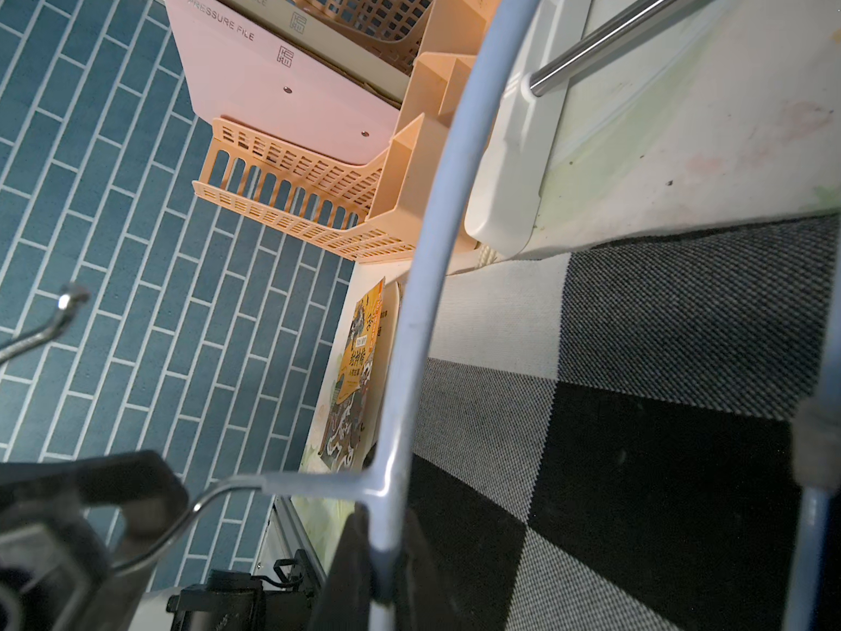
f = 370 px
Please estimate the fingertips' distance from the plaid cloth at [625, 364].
Roughly 14.5 cm.
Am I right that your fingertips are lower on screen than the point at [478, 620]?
No.
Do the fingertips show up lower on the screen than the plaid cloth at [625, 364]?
Yes.
